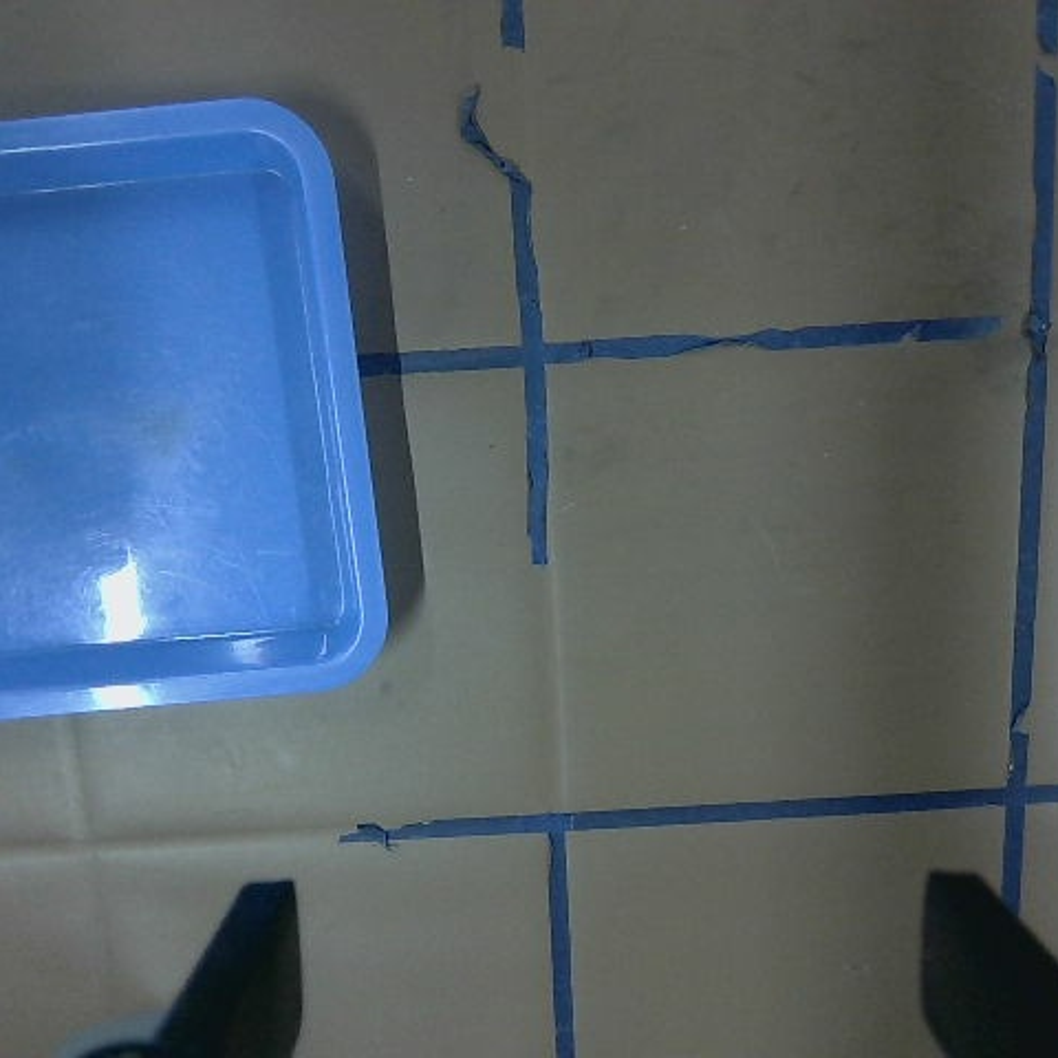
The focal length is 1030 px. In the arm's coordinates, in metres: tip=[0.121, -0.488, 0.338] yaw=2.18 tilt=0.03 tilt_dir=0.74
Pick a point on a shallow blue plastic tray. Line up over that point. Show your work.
Shallow blue plastic tray: pixel (95, 490)
Where the gripper would land: (552, 550)
Error right in the picture ≈ -0.220 m
Error up in the picture ≈ 0.036 m
Picture right, in the arm's axes = (cos(yaw), sin(yaw)) = (cos(2.18), sin(2.18)) = (-0.572, 0.820)
Picture up, in the arm's axes = (-sin(yaw), cos(yaw)) = (-0.820, -0.572)
Move = error right × picture right + error up × picture up = -0.220 × (-0.572, 0.820) + 0.036 × (-0.820, -0.572) = (0.096, -0.201) m
New position = tip + move = (0.121, -0.488) + (0.096, -0.201) = (0.217, -0.689) m
Length of the move = √(0.096² + (-0.201)²) = 0.223 m
Lined up already (within 0.02 m)? 0.223 ≥ 0.02, so no
